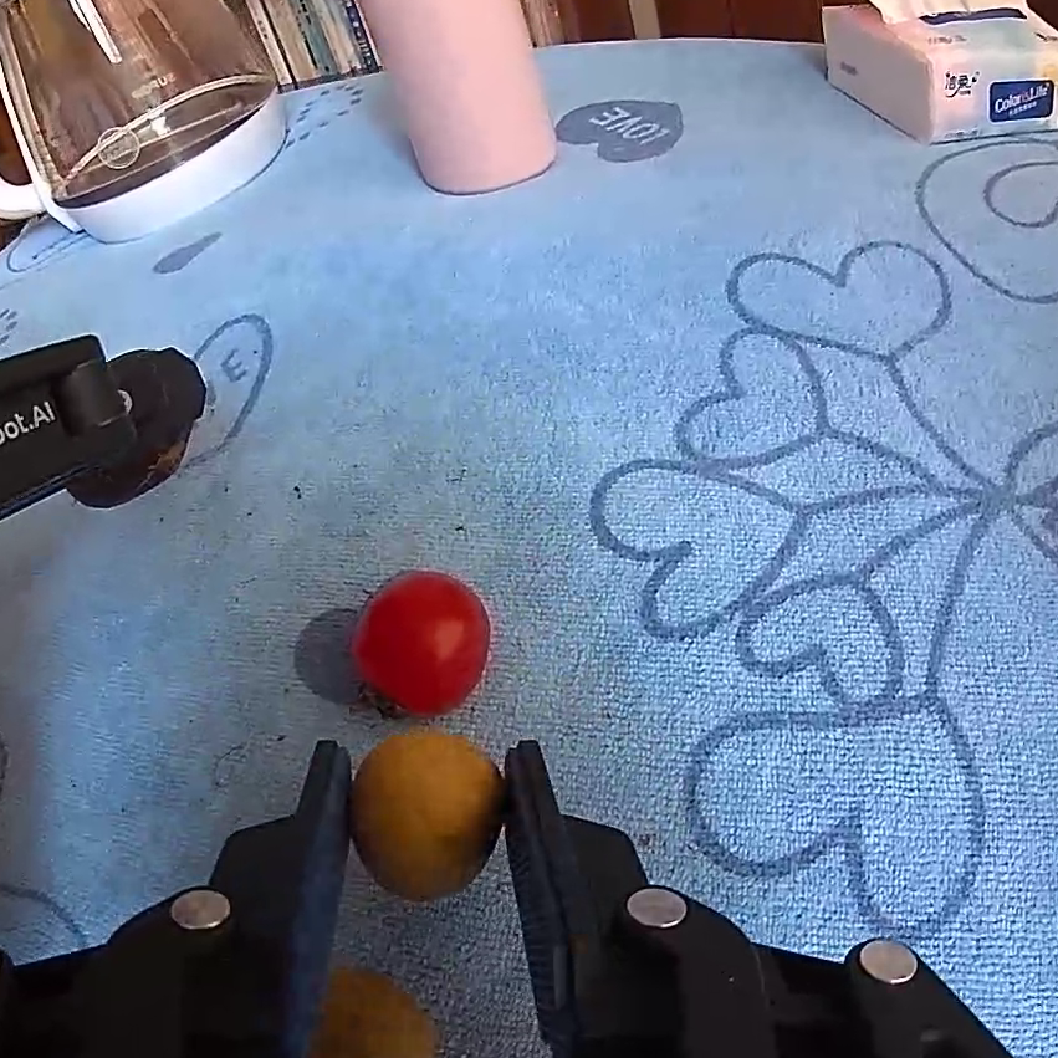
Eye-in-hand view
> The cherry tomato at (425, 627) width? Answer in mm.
26 millimetres.
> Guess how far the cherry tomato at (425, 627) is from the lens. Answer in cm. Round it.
15 centimetres.
